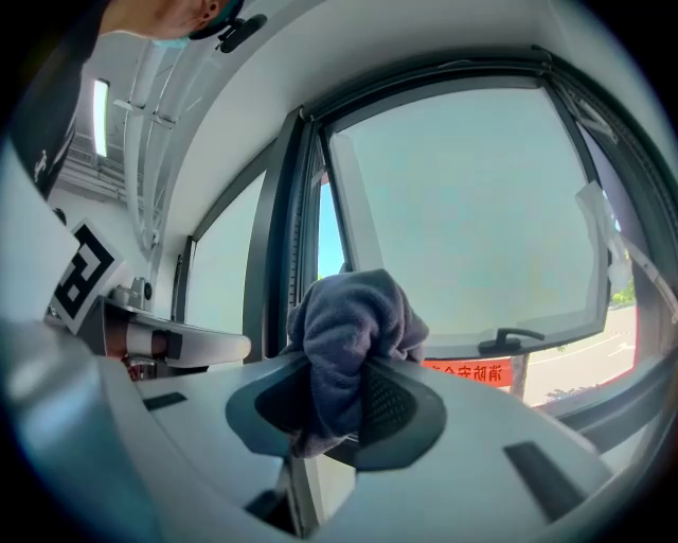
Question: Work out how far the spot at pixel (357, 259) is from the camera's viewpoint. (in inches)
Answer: 19

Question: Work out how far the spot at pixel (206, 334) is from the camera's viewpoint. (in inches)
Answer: 4

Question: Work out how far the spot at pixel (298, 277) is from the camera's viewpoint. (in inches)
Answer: 11

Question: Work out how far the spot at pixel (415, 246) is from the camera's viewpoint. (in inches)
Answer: 16

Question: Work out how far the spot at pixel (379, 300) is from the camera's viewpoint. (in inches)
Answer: 4

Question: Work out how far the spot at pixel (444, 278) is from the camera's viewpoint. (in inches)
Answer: 15

